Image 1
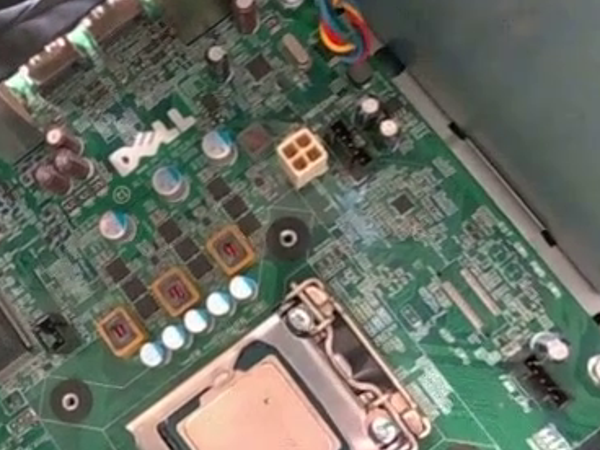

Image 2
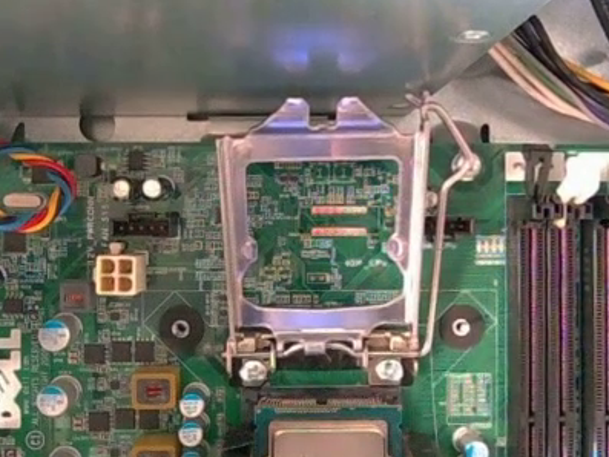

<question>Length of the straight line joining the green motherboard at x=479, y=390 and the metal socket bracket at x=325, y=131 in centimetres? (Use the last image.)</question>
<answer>8.4 centimetres</answer>
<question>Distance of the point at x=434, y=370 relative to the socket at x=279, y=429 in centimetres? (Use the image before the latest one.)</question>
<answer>4.4 centimetres</answer>
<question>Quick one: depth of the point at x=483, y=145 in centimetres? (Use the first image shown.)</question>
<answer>19.1 centimetres</answer>
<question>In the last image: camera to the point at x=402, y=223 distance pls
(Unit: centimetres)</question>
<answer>14.9 centimetres</answer>
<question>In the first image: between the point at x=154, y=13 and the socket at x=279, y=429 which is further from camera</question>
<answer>the point at x=154, y=13</answer>
